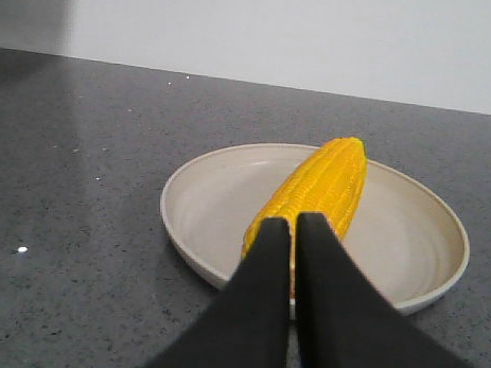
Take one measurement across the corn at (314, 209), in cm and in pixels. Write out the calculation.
Physical size ≈ 5.1 cm
Endpoints: (282, 184), (345, 234)
Size in the image = √((345 - 282)² + (234 - 184)²) = 80 px
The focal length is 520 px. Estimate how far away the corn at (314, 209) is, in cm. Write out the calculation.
Depth = focal length × physical size / size in the image = 520 × 5.1 / 80 = 33.1 cm
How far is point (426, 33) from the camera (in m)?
0.664
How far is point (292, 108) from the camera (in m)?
0.587
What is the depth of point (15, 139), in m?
0.429
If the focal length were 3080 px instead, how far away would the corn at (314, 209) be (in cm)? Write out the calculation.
Depth = focal length × physical size / size in the image = 3080 × 5.1 / 80 = 196.3 cm
